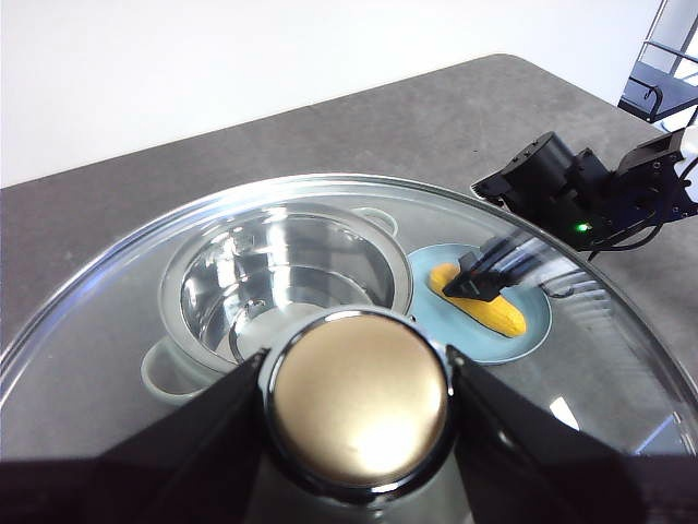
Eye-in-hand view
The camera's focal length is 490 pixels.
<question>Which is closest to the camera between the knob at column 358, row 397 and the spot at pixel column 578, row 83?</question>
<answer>knob at column 358, row 397</answer>
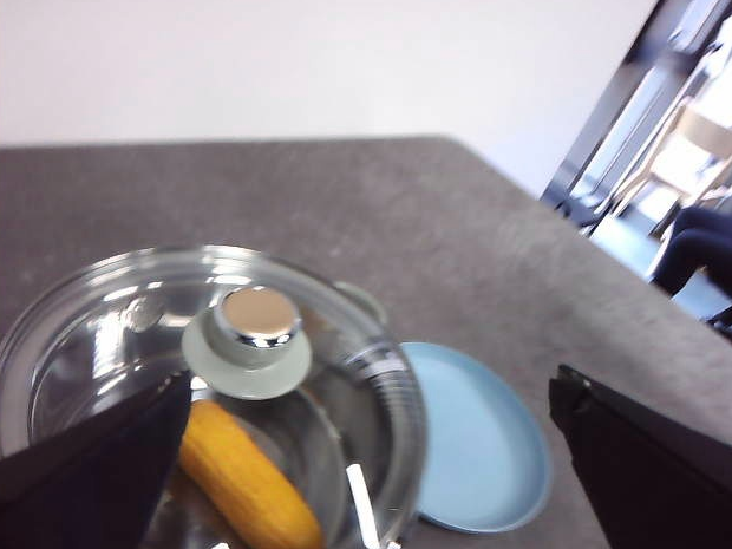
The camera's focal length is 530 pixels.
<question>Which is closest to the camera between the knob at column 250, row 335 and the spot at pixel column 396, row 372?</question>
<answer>knob at column 250, row 335</answer>
